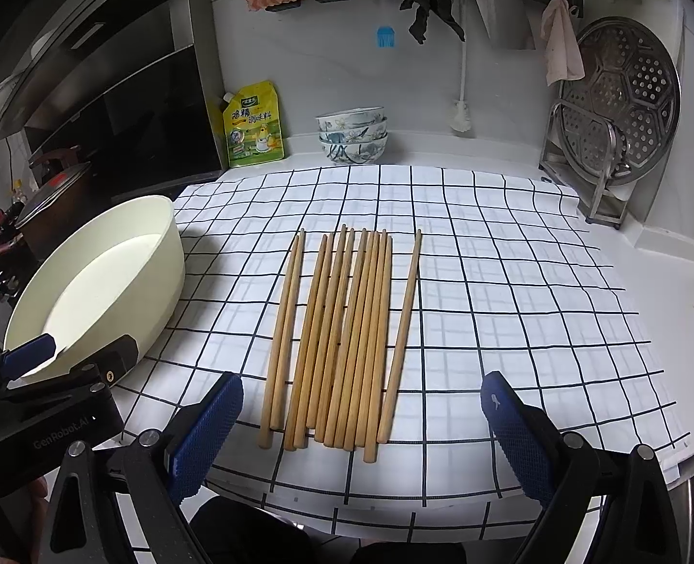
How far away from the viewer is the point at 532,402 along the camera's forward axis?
0.577ft

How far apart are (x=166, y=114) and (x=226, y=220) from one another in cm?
34.0

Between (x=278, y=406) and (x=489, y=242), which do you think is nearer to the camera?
(x=278, y=406)

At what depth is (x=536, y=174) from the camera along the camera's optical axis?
1.571ft

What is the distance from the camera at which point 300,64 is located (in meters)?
0.461

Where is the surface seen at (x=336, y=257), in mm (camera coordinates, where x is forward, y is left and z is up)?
(310, 11, 26)

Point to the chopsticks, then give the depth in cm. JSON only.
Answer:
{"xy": [340, 336], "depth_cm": 24.0}

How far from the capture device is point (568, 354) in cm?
19.9

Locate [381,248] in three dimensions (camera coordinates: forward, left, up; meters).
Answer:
(0.314, -0.037, 0.035)

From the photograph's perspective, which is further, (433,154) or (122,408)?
(433,154)

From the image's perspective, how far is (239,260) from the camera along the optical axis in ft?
1.078

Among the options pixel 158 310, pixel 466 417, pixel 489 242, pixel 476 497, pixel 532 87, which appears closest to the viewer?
pixel 476 497

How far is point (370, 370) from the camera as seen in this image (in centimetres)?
21.0

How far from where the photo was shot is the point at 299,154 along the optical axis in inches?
22.91

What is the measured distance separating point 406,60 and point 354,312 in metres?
0.484

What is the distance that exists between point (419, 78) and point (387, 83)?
61 millimetres

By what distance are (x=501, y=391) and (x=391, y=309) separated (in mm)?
172

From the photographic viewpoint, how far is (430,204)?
384 millimetres
